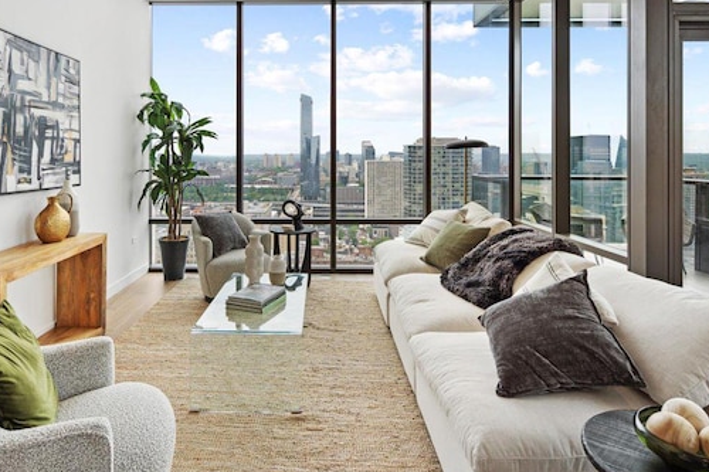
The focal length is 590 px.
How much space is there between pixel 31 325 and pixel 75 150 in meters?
1.38

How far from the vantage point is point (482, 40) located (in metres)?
6.49

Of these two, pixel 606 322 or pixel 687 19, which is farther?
pixel 687 19

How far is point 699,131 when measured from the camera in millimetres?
3624

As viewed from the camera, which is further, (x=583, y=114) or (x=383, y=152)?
(x=383, y=152)

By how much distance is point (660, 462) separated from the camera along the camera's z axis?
1373 millimetres

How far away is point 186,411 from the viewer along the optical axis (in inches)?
116

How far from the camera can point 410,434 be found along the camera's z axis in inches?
107

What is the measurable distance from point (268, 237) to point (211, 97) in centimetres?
333

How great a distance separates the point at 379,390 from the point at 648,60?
243 cm

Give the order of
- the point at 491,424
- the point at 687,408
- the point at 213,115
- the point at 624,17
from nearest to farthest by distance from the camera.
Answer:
the point at 687,408 → the point at 491,424 → the point at 624,17 → the point at 213,115

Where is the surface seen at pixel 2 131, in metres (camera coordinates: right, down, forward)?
(-2.08, -0.62, 3.46)

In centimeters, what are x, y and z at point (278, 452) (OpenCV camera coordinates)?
(-33, 93, 252)

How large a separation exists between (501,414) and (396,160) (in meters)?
5.02

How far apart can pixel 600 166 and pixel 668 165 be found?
942 mm

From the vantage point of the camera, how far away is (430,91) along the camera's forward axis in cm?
652

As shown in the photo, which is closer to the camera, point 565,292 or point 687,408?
point 687,408

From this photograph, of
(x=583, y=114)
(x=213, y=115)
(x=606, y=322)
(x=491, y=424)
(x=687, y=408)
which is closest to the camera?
(x=687, y=408)

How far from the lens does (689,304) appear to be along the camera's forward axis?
6.68 feet

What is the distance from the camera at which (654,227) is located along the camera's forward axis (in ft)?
11.4

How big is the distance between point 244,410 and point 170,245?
3512 mm

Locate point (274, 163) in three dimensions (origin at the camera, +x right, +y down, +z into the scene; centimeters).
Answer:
(-90, -81, 663)

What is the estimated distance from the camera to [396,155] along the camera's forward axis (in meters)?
6.64
